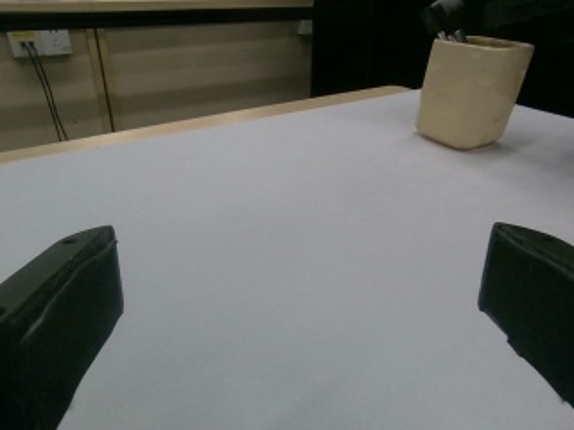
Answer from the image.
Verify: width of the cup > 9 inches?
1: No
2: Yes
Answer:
1
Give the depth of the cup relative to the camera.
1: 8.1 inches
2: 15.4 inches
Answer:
2
